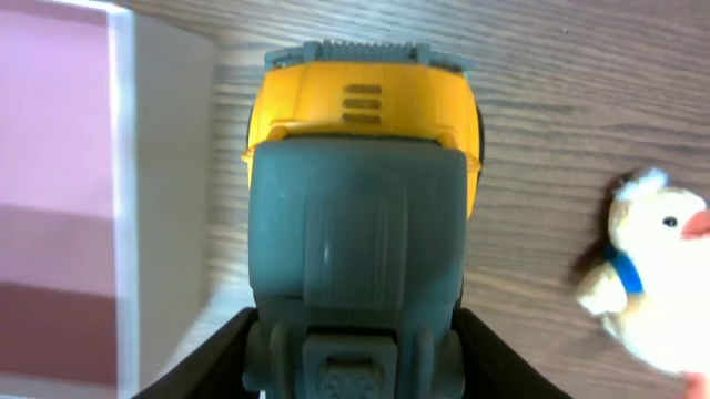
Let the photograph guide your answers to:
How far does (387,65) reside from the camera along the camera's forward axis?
0.08m

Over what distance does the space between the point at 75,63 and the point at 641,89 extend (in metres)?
0.35

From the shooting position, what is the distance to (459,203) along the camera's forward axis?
6.9cm

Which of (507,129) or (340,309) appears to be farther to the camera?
(507,129)

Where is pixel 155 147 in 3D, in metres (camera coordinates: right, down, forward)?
(-0.090, -0.023, 0.164)

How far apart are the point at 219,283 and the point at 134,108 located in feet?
0.50

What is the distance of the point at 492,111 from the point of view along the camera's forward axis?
225 millimetres

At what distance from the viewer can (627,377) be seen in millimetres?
277

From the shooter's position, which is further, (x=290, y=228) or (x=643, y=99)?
(x=643, y=99)

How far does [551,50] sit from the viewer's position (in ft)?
0.70

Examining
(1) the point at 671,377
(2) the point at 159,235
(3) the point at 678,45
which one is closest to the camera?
(2) the point at 159,235

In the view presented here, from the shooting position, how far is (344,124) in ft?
0.25

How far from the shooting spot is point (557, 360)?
0.28 metres

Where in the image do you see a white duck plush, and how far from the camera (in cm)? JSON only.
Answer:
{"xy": [655, 276], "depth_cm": 20.7}

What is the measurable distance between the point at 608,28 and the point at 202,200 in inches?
10.57

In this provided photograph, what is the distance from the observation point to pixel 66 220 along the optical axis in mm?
250

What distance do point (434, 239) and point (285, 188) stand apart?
3.0 cm

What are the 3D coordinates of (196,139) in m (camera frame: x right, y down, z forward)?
(-0.090, -0.034, 0.209)
